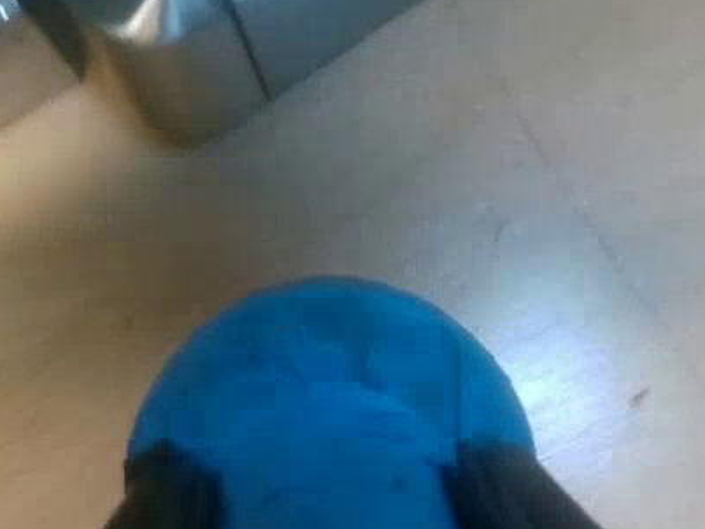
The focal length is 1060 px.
Question: Estimate the extra distance from the camera to the surface at 23,142 compared with the blue tamper at 328,393. Use centimeters.
Answer: 10.4

Question: Estimate the extra distance from the camera to the surface at 286,69 compared with the surface at 495,461. Use centimeters.
Answer: 9.8

Question: How far away does the surface at 658,207 sit from the point where this was shot? Use centimeters.
Answer: 22.7

